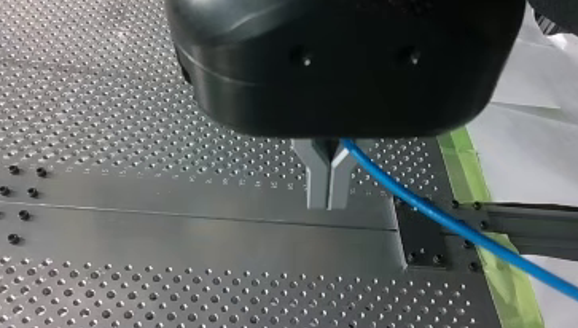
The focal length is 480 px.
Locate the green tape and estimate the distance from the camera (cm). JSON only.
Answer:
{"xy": [499, 282], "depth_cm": 54.4}

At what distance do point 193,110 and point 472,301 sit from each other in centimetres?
42.1

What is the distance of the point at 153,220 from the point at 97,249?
6.4 centimetres

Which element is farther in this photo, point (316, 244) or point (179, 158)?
point (179, 158)

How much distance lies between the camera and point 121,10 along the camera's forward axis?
79.1 cm

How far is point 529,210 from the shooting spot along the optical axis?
635 mm

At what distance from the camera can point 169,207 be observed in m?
0.550

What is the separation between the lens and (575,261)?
576 millimetres

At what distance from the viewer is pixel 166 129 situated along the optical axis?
630 millimetres

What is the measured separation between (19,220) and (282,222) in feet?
0.919

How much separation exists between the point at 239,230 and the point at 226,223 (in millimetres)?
17

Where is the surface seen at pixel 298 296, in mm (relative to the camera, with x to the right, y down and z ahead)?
(10, 138, 499)

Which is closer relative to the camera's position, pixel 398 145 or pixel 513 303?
pixel 513 303

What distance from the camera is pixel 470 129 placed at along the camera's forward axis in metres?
0.717

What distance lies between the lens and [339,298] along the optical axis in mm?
507

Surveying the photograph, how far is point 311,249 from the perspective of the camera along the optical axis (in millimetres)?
540

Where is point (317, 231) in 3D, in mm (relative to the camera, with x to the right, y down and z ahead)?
(33, 78, 557)

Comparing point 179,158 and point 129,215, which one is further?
point 179,158
